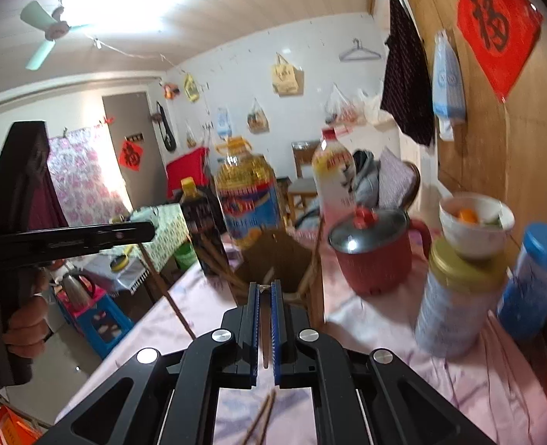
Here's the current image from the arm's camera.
Prompt: Is the spot at pixel (297, 112) more in the foreground than the spot at pixel (405, 218)? Yes or no?
Response: No.

Prompt: Along the viewing direction, how far away is the spot at pixel (93, 94) (metres)? Just the number.
Response: 1.833

Prompt: What's the range from the camera to the spot at pixel (127, 199) (metres)? Just the number.
Response: 2.426

Prompt: Where along the depth axis is the spot at pixel (454, 233), counting from the camera (metres)? Just the number.
Response: 0.229

Prompt: Work out how far the spot at pixel (402, 259) is from the camera's viewpoint. [metres] Just the number.
Response: 0.398

Prompt: Judging from the image, how far is the spot at pixel (127, 199) from the spot at pixel (428, 161) (metres)? Just the number.
Response: 2.924

